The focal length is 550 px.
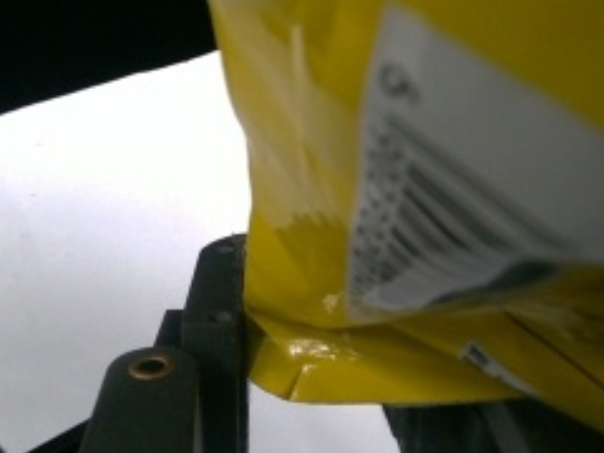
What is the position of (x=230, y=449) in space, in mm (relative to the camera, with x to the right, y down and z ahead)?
(-10, 32, 77)

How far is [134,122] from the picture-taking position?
33.3 centimetres

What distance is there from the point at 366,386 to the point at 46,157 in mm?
291

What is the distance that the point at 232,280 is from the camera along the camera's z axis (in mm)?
92

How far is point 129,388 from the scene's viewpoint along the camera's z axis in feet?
0.214

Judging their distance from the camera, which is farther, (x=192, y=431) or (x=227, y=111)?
(x=227, y=111)

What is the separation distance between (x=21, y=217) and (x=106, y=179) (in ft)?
0.159

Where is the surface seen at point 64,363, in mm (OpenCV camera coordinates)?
(-97, 56, 214)

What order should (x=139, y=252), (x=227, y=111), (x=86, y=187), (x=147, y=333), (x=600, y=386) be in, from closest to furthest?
1. (x=600, y=386)
2. (x=147, y=333)
3. (x=139, y=252)
4. (x=86, y=187)
5. (x=227, y=111)

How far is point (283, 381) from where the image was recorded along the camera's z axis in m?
0.078

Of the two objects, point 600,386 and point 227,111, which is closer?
point 600,386

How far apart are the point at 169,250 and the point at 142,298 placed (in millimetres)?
30

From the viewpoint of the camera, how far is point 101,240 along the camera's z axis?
0.262m

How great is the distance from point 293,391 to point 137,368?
0.022 metres

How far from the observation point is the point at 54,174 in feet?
0.981

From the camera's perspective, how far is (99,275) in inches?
9.72

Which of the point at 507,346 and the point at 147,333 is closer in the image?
the point at 507,346

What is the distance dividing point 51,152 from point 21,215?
5.3 centimetres

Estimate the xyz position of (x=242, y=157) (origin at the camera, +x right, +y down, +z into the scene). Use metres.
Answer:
(-0.034, -0.038, 0.308)

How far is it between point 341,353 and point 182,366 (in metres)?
0.021

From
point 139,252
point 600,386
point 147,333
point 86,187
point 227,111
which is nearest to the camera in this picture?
point 600,386

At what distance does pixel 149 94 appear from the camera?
1.168 feet

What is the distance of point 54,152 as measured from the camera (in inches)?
12.35
